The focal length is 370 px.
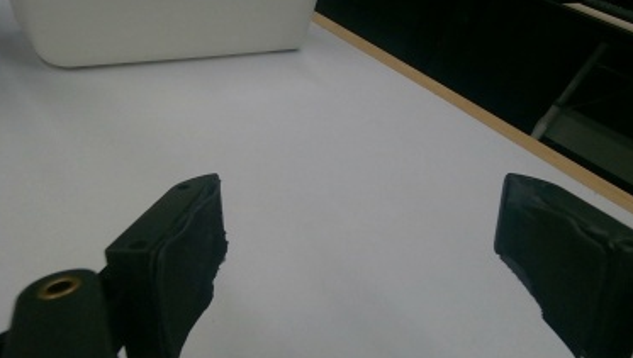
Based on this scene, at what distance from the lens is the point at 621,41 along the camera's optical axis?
2.933 feet

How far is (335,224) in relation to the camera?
9.32 inches

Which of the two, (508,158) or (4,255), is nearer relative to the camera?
(4,255)

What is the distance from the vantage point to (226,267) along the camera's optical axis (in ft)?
0.636

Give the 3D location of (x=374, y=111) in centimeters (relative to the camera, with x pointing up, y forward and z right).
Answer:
(6.9, 37.2, 5.9)

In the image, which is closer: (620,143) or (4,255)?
(4,255)

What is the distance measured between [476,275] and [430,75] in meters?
1.498

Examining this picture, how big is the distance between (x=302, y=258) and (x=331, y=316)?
1.45 inches

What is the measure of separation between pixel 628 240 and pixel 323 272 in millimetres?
157

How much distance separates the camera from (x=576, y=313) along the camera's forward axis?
2.76 inches

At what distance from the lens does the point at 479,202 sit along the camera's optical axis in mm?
296

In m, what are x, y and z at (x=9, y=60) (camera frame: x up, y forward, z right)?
(0.090, 0.280, -0.231)

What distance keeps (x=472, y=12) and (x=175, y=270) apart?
1.676m

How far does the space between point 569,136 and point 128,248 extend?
6.121 feet

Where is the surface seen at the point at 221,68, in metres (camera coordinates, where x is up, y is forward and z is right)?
(0.107, 0.357, -0.092)

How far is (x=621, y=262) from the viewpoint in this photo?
61 mm

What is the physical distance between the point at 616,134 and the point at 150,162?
1831mm

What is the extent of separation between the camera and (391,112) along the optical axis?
380 mm

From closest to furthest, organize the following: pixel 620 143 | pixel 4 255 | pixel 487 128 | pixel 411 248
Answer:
pixel 4 255 < pixel 411 248 < pixel 487 128 < pixel 620 143

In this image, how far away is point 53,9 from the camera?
25.7 cm

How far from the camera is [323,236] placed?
0.227m

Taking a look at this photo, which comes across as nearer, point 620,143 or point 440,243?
point 440,243

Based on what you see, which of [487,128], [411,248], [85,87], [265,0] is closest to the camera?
[411,248]
